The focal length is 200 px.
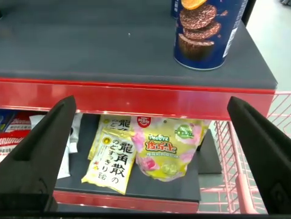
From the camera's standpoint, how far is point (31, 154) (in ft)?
0.255

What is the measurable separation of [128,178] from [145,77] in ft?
1.371

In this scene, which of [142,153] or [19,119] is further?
[19,119]

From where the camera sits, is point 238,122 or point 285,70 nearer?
point 238,122

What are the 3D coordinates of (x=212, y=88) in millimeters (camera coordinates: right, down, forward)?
(75, -23, 229)

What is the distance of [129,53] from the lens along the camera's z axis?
10.38 inches

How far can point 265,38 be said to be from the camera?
231.5 centimetres

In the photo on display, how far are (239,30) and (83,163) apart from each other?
0.532 meters

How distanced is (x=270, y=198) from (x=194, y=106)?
15.6 centimetres

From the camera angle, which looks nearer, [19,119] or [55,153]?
[55,153]

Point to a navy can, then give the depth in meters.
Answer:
(205, 33), 0.208 meters

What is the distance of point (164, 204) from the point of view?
22.03 inches

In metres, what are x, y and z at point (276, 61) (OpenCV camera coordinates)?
(1.301, -0.476, 2.054)

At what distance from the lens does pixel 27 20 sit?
346mm

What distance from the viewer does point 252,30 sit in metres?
2.409

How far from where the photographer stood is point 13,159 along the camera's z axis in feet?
0.242

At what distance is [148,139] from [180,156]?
92mm

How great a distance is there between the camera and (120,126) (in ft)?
2.211
